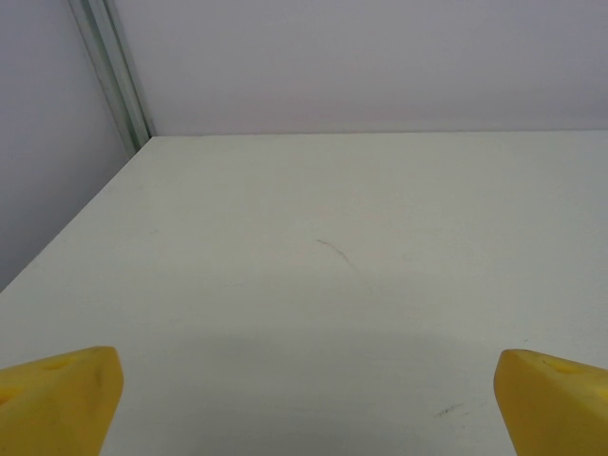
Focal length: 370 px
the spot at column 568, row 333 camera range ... 20.8 cm
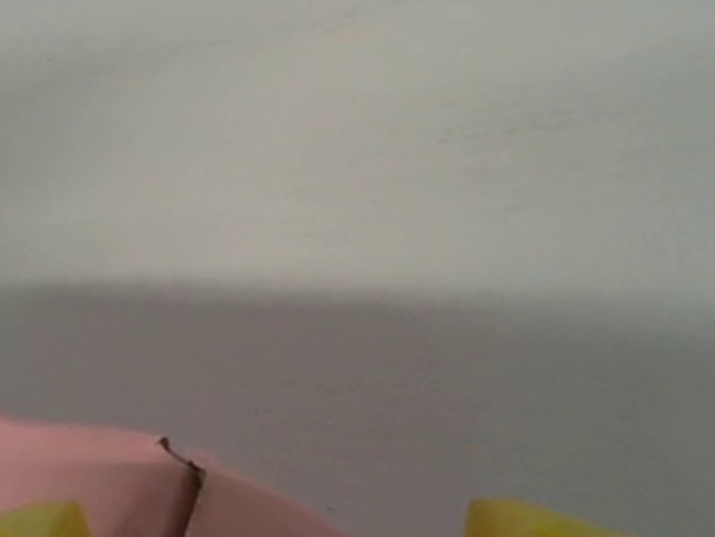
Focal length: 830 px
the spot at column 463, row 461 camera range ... 18.8 cm
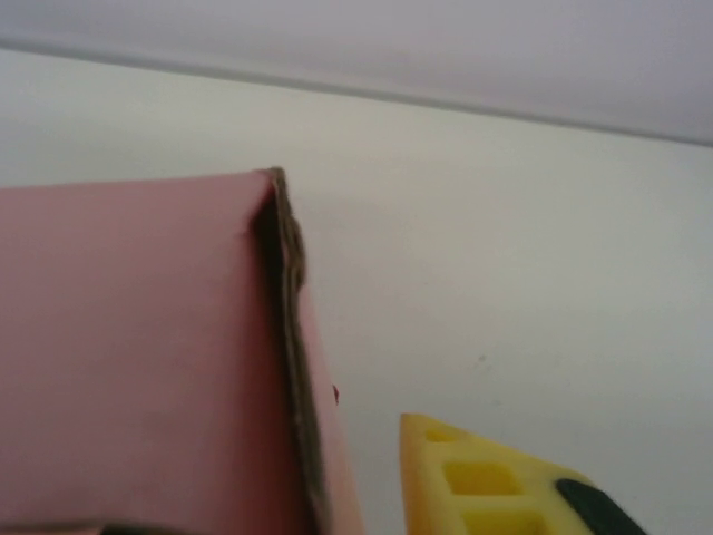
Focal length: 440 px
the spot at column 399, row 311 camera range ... 30.2 cm
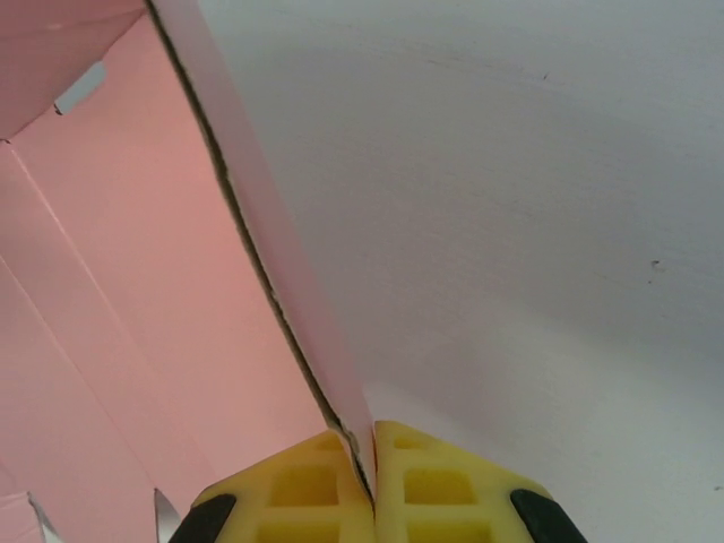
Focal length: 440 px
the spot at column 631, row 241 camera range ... 17.5 cm
